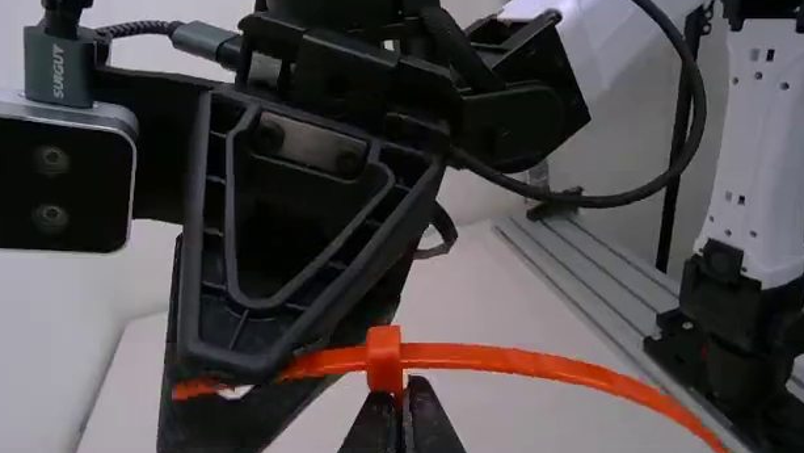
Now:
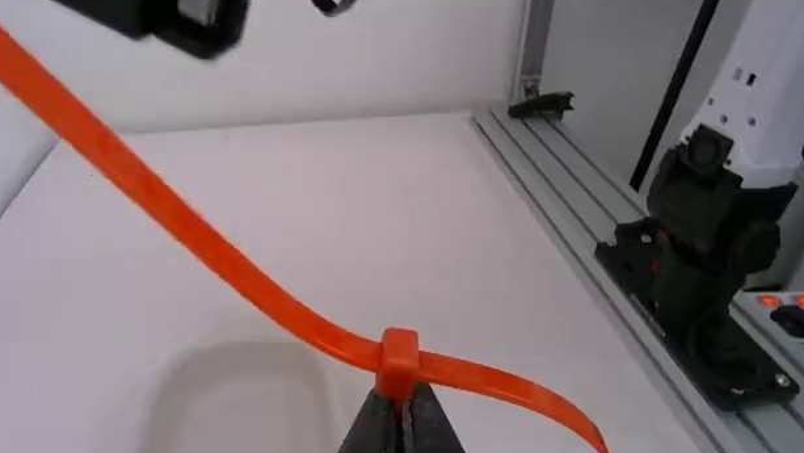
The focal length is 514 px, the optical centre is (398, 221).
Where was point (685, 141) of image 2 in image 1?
[699, 252]
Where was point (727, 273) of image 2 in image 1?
[774, 359]
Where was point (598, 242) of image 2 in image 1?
[644, 336]
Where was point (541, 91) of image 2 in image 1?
[552, 190]
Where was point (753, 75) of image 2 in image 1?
[742, 196]
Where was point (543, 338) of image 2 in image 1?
[617, 444]
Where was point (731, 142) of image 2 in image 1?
[741, 252]
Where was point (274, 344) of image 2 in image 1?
out of view
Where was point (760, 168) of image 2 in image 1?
[773, 271]
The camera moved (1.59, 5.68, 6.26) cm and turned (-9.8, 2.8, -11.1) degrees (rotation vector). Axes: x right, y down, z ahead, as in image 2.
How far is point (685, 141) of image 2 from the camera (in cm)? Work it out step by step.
In image 1: (699, 252)
Lens distortion: small
With the camera's turn undone = (699, 252) rotated by (9.8, -2.8, 11.1) degrees = (662, 218)
Shift in y = 218 − 141 = 77 px
Pixels from centre = 218 − 221 = -3 px
Depth = (focal length × move down − pixels from centre × move ahead) / shift = (514 × 5.68 − (-3) × 6.26) / 77 = (2919.52 − (-18.78)) / 77 = 2938.3 / 77 = 38.2 cm
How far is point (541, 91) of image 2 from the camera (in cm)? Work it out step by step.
In image 1: (552, 190)
Lens distortion: small
With the camera's turn undone = (552, 190) rotated by (9.8, -2.8, 11.1) degrees = (540, 130)
Shift in y = 130 − 91 = 39 px
Pixels from centre = 130 − 221 = -91 px
Depth = (focal length × move down − pixels from centre × move ahead) / shift = (514 × 5.68 − (-91) × 6.26) / 39 = (2919.52 − (-569.66)) / 39 = 3489.18 / 39 = 89.5 cm
